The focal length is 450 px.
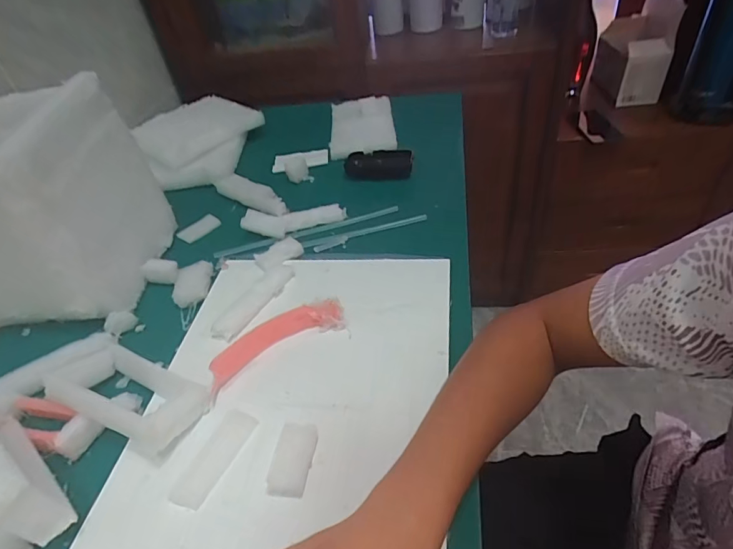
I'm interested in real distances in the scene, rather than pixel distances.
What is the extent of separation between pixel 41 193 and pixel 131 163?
0.163 m

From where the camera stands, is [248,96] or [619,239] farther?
[619,239]

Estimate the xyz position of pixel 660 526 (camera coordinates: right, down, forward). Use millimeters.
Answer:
(262, 225, 396)

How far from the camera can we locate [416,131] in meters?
0.968

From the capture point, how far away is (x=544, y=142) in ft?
4.242

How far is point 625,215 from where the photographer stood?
113.0 cm

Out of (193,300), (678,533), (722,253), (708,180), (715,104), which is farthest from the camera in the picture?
(708,180)

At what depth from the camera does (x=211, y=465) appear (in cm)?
39.6

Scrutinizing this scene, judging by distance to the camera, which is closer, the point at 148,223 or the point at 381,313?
the point at 381,313

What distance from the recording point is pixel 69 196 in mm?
483

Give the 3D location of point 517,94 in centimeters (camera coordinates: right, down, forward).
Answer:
(34.7, -41.4, 102.4)

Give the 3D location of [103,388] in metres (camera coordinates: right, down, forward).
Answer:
(-0.281, 0.122, 0.476)

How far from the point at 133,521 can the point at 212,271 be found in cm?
30.8

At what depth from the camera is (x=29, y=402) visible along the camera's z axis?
45.4 centimetres

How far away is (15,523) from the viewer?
0.320 metres

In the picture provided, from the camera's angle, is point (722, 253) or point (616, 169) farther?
point (616, 169)

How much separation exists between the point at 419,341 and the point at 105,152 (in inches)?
17.40

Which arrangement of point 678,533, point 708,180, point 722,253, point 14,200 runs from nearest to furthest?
point 722,253 < point 678,533 < point 14,200 < point 708,180

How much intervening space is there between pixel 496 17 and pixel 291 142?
0.643m

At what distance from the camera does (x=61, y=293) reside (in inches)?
20.03

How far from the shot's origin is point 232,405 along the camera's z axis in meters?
0.435

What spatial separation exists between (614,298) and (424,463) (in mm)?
176

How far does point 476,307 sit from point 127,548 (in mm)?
1247
